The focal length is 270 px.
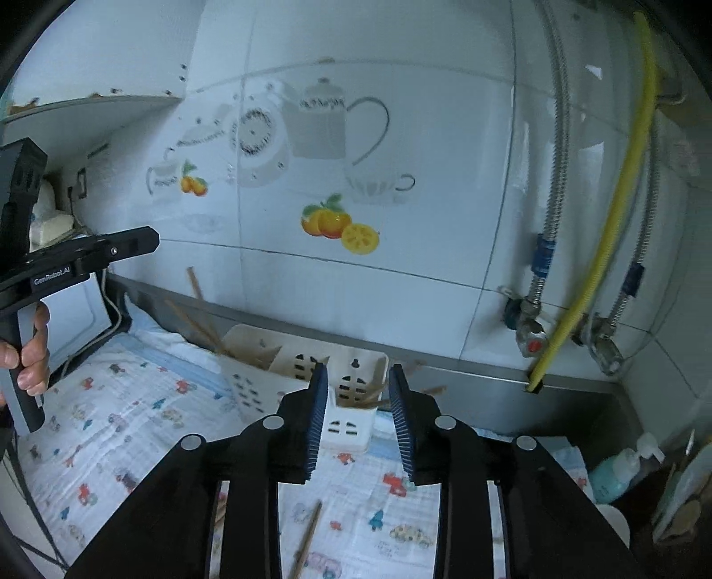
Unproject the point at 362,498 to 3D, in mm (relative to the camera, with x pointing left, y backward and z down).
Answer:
(-9, -272, 238)

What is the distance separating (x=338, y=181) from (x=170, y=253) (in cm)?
34.4

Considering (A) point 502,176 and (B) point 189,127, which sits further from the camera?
(B) point 189,127

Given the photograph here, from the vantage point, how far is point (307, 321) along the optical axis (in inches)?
15.36

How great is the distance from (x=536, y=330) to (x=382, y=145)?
0.253m

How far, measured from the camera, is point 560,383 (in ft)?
1.000

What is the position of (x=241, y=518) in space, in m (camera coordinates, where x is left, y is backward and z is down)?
(0.025, -0.042, 0.047)

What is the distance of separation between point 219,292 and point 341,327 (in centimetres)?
21.5

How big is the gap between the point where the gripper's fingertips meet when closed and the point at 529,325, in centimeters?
21.6

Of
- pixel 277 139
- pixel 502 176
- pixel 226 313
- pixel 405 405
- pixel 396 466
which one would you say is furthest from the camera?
pixel 226 313

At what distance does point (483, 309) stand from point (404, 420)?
26.9 centimetres

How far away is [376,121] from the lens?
24.7 cm

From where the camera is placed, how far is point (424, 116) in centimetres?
23.2

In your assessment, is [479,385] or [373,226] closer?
[373,226]

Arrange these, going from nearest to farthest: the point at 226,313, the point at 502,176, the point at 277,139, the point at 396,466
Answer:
the point at 502,176 → the point at 277,139 → the point at 396,466 → the point at 226,313

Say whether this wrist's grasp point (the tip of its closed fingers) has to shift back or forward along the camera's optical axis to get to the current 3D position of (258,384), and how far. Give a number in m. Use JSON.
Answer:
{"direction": "forward", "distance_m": 0.157}

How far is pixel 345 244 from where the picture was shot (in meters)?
0.323

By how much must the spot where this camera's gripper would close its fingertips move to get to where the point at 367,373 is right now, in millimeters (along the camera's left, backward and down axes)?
(-14, -195, 49)

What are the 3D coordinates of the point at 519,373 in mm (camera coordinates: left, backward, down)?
(-232, -328, 99)

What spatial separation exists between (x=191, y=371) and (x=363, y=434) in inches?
12.84

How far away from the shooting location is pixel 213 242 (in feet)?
1.223

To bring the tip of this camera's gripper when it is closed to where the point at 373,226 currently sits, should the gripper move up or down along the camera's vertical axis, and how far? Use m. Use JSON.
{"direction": "up", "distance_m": 0.124}

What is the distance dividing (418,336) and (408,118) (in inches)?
10.49

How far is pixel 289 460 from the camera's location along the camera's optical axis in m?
0.065

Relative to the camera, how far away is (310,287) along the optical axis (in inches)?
14.34

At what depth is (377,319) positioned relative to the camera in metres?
0.359

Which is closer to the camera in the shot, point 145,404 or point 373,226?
point 373,226
